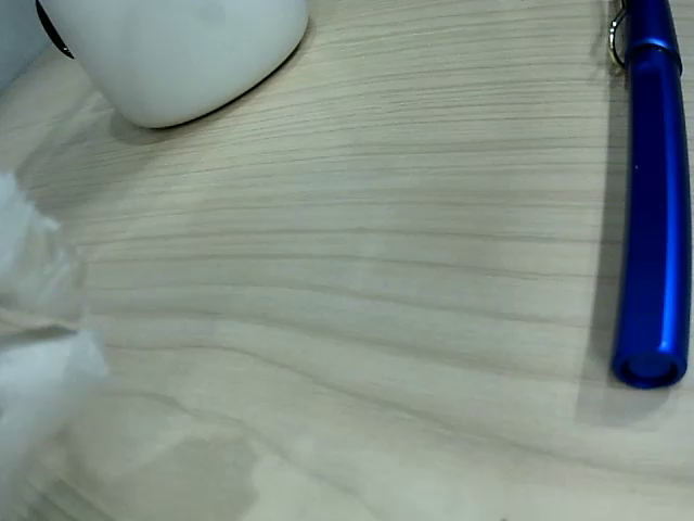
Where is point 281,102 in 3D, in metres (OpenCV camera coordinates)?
(-0.028, -0.052, 0.185)

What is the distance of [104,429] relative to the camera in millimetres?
121

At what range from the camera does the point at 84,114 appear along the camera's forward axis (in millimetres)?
270

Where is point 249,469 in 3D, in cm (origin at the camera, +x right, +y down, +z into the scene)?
(-2.1, 3.2, 10.2)

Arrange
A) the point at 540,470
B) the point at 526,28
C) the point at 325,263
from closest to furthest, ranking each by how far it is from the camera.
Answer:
the point at 540,470
the point at 325,263
the point at 526,28

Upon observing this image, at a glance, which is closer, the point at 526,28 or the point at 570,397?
the point at 570,397

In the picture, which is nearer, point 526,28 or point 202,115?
point 526,28

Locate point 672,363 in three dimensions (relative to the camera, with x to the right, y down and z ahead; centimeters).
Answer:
(3.9, 1.2, 7.7)

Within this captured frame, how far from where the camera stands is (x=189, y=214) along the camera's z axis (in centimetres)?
16.3

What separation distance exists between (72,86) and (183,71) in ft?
0.637

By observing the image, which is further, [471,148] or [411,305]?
[471,148]

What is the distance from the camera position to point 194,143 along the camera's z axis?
191mm

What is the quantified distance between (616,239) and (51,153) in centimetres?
24.7

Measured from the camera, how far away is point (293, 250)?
136 millimetres

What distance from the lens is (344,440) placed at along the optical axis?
0.326 feet

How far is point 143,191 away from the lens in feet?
0.602

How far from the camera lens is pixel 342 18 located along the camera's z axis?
0.705ft

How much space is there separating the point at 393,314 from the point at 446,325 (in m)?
0.011

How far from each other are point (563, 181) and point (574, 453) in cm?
5.7

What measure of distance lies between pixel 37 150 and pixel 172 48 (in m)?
0.144

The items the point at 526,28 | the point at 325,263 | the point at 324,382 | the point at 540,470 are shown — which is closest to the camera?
the point at 540,470

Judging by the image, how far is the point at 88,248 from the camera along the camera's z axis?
0.576 ft
